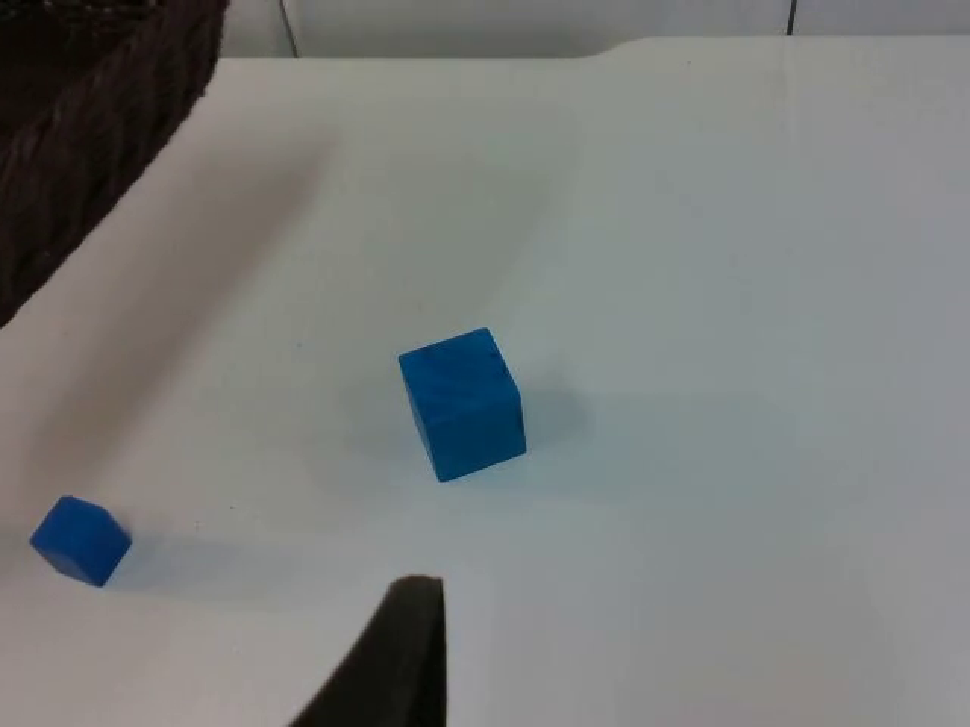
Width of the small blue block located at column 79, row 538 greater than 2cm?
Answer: yes
